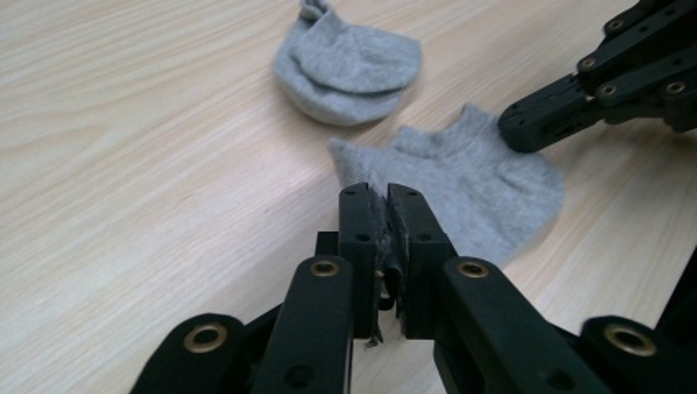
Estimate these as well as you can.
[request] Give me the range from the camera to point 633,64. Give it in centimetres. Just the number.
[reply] 16.4
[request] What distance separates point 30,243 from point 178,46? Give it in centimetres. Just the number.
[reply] 12.9
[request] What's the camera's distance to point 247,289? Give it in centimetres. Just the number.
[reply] 14.2
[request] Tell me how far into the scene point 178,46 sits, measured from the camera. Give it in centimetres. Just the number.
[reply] 20.7
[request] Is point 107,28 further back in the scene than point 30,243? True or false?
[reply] true
